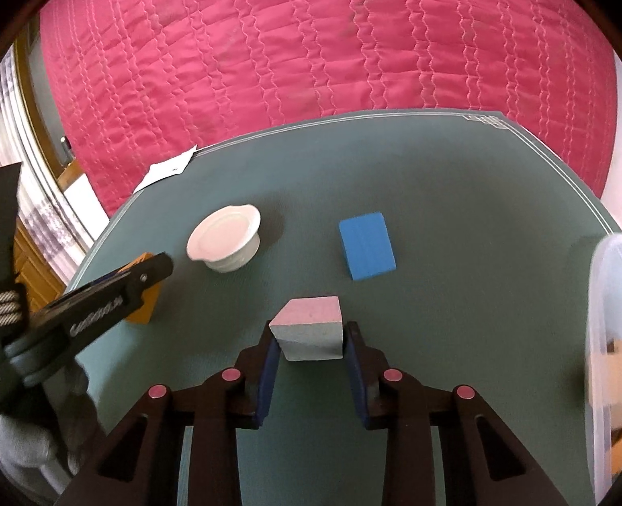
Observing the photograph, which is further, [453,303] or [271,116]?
[271,116]

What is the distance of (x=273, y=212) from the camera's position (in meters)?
0.230

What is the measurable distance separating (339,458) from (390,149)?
0.993 ft

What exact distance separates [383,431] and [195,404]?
0.278ft

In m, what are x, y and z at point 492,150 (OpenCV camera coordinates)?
(0.233, -0.135, 0.235)

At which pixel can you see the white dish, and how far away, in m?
(225, 238), 0.181 m

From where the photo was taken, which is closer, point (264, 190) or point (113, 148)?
point (264, 190)

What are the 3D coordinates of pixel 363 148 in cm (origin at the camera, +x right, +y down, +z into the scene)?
(6.6, -13.1, 28.6)

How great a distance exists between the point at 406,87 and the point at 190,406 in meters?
0.512

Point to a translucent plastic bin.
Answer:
(603, 333)

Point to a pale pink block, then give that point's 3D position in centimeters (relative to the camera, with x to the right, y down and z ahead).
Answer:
(309, 329), at (0.0, 3.3, 10.5)

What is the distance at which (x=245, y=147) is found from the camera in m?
0.389

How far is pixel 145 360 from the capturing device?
143mm

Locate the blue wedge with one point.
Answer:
[368,246]

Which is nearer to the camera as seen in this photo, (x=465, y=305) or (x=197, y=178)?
(x=465, y=305)

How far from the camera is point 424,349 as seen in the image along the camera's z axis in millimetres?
115

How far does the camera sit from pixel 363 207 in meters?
0.206

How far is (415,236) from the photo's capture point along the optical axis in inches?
6.72

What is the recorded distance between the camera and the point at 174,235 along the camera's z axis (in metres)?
0.250

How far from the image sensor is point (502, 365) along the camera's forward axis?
0.093m

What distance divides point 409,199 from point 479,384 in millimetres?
157
